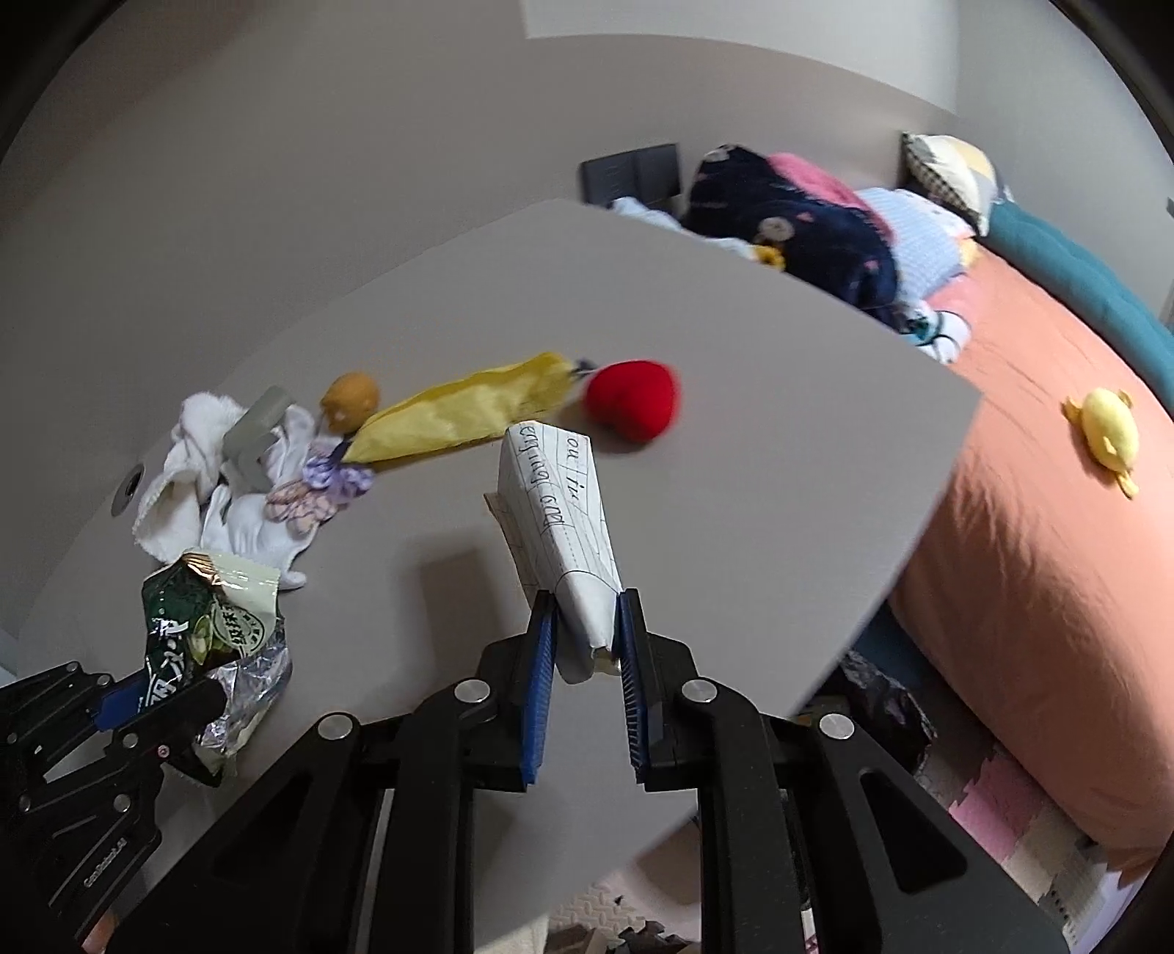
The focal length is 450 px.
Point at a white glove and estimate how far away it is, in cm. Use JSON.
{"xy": [242, 531], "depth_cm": 20.1}
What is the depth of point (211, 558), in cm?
12.1
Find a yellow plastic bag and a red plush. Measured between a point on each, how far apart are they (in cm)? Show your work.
Yellow plastic bag: at (470, 409), depth ≈ 23.0 cm
Red plush: at (633, 398), depth ≈ 21.1 cm
Difference in the image plane ≈ 8.4 cm
Depth difference = 23.0 − 21.1 = 1.9 cm
Total distance = √(difference in the image plane² + depth difference²) = √(8.4² + 1.9²) = 8.6 cm
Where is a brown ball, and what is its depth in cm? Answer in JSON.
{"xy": [348, 402], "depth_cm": 23.7}
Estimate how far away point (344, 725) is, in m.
0.065
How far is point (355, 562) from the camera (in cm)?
20.2
